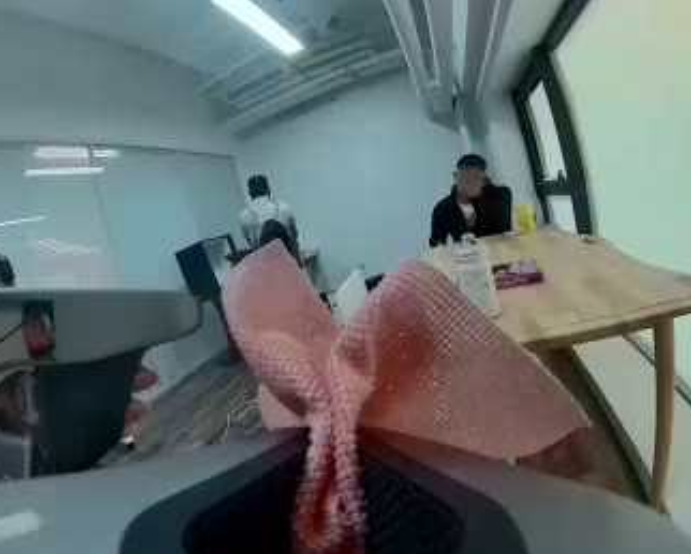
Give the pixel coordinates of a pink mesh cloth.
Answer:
(395, 357)

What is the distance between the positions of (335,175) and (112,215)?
2.645m

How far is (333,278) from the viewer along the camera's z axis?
4.416m

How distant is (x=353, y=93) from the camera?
374.9 cm

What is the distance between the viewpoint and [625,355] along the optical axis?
50.32 inches

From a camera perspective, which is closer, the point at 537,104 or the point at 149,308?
the point at 149,308

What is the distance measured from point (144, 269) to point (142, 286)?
16.7cm

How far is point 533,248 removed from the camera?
46.83 inches

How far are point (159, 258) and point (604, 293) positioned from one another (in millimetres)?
3316

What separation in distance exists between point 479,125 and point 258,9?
2.292 metres

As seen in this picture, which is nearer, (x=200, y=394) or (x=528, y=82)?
(x=528, y=82)

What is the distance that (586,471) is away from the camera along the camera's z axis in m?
0.903

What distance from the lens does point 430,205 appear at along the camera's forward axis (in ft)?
12.437

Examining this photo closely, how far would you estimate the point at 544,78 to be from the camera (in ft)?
5.045

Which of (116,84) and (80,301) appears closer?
(80,301)

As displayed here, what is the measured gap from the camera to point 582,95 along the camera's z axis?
4.384ft

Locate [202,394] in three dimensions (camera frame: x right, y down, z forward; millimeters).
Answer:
(-1138, 947, 2387)

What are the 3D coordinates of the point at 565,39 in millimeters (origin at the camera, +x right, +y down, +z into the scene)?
(1162, -1226, 1259)
